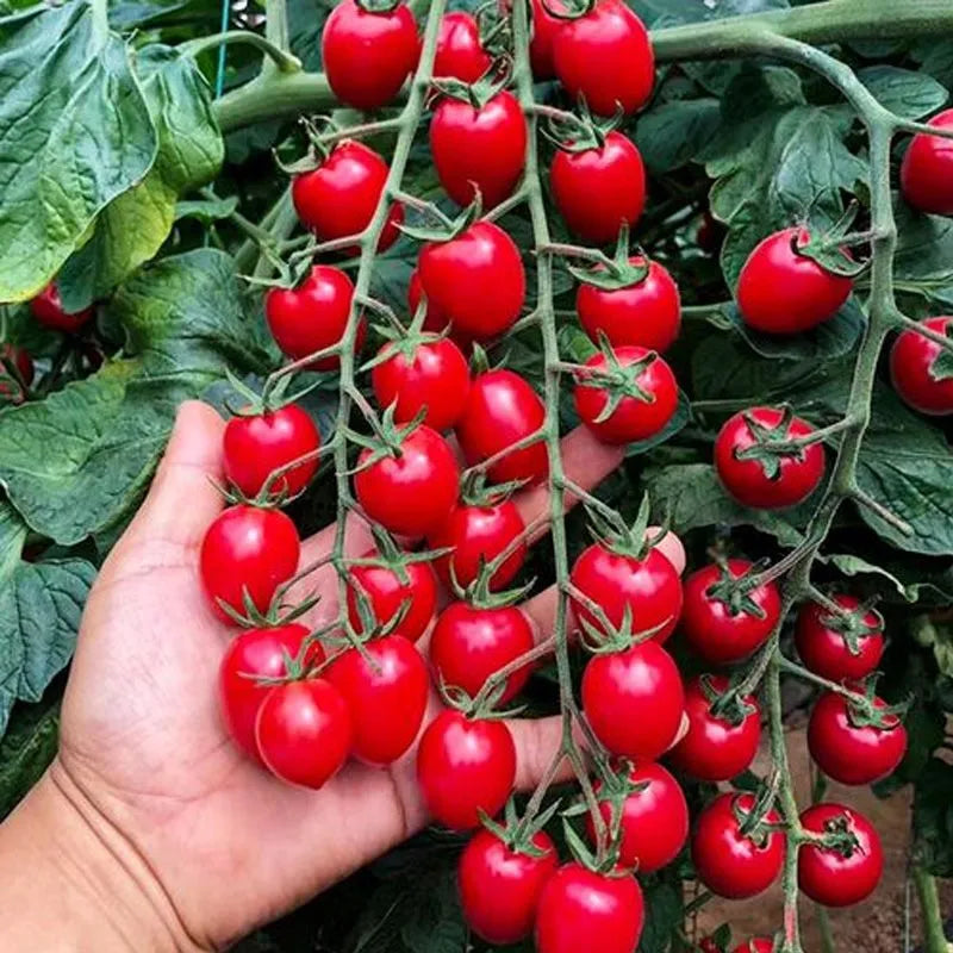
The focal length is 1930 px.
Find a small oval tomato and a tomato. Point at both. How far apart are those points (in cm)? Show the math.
Small oval tomato: at (382, 696), depth ≈ 50.6 cm
Tomato: at (256, 667), depth ≈ 51.3 cm
Difference across the image ≈ 3.5 cm
Depth difference = 51.3 - 50.6 = 0.7 cm
Straight-line distance = √(difference across the image² + depth difference²) = √(3.5² + 0.7²) = 3.6 cm
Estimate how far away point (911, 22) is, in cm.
57.9
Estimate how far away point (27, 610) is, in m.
0.611
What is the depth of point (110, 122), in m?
0.601
